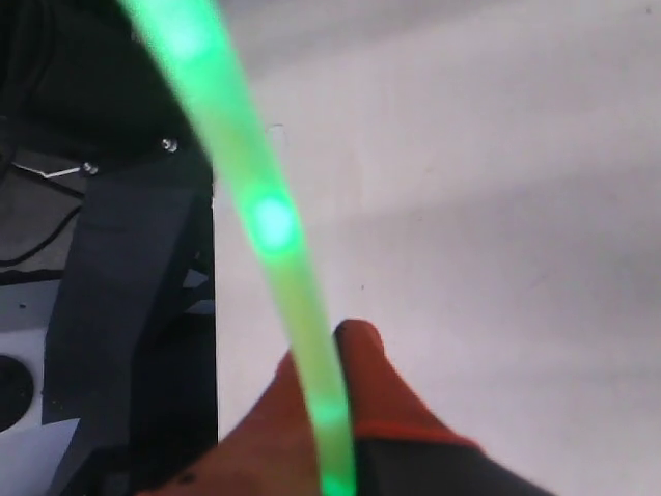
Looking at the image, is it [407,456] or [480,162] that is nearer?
[407,456]

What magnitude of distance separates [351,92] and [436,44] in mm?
53

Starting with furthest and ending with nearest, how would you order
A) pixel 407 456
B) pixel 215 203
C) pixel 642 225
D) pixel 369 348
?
pixel 215 203, pixel 642 225, pixel 369 348, pixel 407 456

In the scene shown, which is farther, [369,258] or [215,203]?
[215,203]

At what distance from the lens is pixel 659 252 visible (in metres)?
0.217

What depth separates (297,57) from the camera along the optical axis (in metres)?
0.315

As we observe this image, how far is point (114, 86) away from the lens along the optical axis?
0.944 feet

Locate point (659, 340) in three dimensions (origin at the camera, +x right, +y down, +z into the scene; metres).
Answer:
(0.135, 0.038, 0.213)

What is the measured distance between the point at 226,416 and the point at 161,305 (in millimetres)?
140

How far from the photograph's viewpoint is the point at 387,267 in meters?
0.271

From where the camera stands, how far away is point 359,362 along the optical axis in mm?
98

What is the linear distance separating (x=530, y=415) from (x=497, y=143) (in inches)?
5.03

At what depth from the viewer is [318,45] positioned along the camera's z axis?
0.309m

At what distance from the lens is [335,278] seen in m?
0.283

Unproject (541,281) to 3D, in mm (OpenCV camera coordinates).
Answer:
(96, 15, 236)

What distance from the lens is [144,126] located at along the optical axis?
31.5cm

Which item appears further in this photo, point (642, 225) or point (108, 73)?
point (108, 73)

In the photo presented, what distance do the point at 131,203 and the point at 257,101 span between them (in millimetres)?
116

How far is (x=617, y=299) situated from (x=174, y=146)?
25.9cm

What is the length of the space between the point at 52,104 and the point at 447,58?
0.208 metres

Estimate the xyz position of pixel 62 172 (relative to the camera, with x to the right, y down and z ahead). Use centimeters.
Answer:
(-20.5, -5.8, 39.2)

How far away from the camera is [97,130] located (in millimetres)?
298

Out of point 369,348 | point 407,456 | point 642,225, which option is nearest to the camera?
point 407,456
